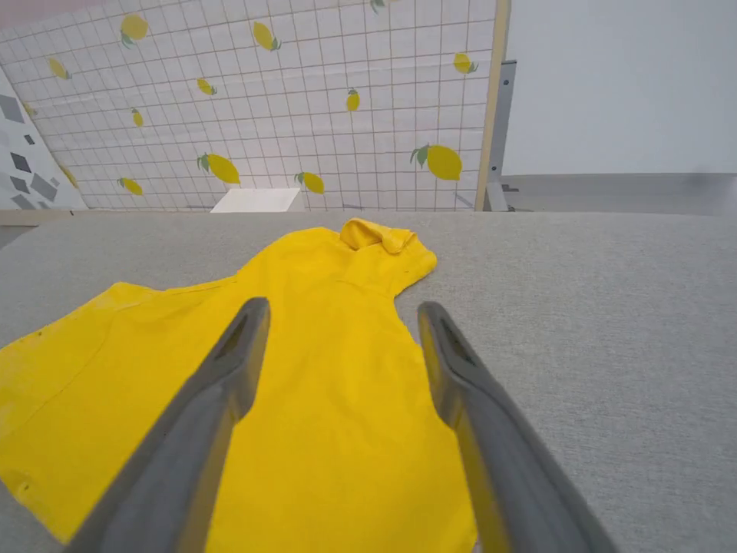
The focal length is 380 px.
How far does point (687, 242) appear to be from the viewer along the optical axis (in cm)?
38.6

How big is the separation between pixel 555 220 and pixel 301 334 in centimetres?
30.8

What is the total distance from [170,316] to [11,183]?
4.512 ft

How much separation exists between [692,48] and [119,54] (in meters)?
1.28

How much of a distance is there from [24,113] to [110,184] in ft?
0.95

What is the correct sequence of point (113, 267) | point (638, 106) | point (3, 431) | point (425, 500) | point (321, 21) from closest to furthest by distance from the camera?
point (425, 500), point (3, 431), point (113, 267), point (321, 21), point (638, 106)

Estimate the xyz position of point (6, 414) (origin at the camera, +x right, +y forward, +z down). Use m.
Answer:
(-0.282, 0.261, 0.108)

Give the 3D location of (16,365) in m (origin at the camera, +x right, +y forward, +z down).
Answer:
(-0.314, 0.302, 0.080)

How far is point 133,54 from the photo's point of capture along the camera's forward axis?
829 mm

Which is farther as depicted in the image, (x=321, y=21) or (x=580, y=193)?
(x=580, y=193)

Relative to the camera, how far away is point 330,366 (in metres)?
0.28

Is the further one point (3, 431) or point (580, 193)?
point (580, 193)

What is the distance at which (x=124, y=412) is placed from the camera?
26.2cm

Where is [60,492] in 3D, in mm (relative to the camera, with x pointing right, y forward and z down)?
(-188, 209, 133)

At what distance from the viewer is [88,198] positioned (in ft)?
3.76

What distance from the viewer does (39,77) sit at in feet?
2.91

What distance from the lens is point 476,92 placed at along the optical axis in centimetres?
79.8

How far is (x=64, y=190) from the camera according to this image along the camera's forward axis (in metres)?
1.14

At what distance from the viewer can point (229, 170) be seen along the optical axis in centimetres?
100.3

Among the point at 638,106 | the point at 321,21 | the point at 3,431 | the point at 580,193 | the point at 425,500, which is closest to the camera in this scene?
the point at 425,500

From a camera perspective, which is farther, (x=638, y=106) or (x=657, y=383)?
(x=638, y=106)

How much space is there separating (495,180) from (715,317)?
813 millimetres

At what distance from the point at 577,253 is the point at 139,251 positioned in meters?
0.48
